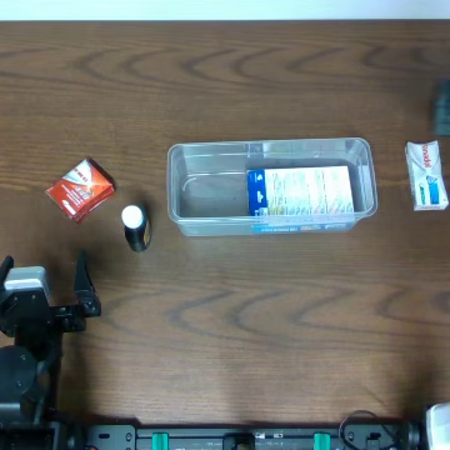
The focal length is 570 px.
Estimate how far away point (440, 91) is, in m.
0.668
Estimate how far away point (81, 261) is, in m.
0.737
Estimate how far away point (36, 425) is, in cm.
63.7
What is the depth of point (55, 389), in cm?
66.8
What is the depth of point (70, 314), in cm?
68.7
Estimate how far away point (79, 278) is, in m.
0.714
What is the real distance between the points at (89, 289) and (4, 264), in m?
0.128
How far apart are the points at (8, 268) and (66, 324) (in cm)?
11.2
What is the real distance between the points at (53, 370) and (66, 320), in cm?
6.3
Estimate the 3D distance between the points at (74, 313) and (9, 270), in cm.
13.0
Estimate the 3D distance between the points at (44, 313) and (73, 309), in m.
0.034
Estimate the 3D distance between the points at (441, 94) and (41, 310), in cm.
54.2
